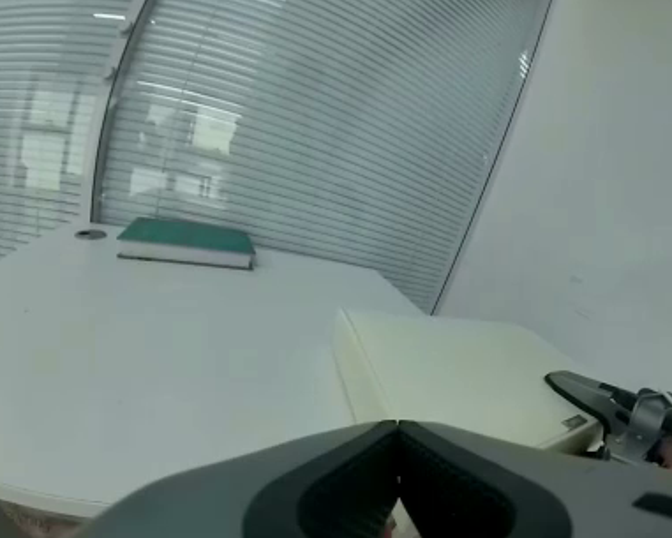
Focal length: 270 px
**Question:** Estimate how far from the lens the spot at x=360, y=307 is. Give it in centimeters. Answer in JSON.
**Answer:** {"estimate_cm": 51.8}

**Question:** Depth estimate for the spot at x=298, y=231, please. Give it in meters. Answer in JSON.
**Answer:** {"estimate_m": 0.739}

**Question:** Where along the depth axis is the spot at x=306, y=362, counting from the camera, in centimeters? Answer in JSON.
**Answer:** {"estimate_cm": 31.9}

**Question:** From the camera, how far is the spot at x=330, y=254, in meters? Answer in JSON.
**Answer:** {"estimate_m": 0.785}

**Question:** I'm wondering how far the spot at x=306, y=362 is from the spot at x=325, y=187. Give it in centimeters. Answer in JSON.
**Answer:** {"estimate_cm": 51.5}

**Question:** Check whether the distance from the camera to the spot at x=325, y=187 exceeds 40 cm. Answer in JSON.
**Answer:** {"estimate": true}

